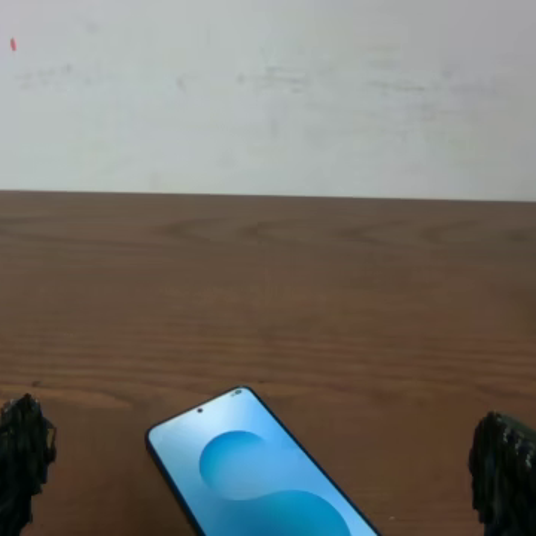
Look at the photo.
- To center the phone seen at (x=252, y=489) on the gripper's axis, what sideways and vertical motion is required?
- It's 0.2 inches to the left and 5.9 inches down.
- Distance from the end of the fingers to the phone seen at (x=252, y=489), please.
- I estimate 7.3 inches.
